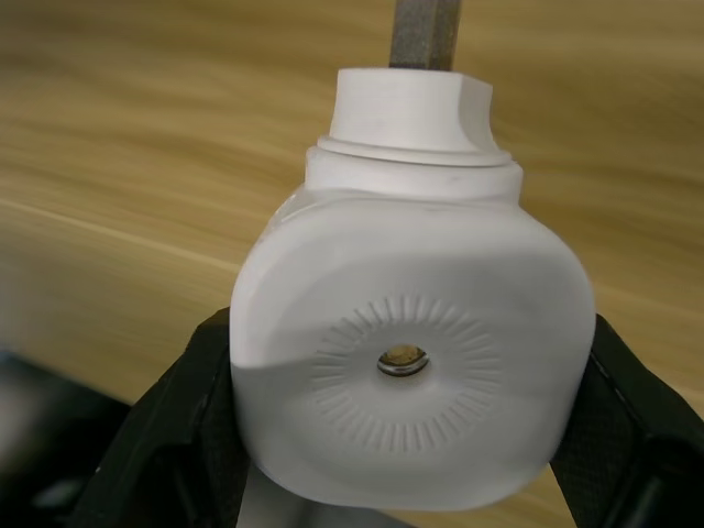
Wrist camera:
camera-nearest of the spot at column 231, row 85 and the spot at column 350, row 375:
The spot at column 350, row 375.
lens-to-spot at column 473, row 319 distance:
6.4 centimeters.
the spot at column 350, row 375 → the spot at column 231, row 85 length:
18.3 centimeters.
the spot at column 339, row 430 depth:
7.2 centimeters.
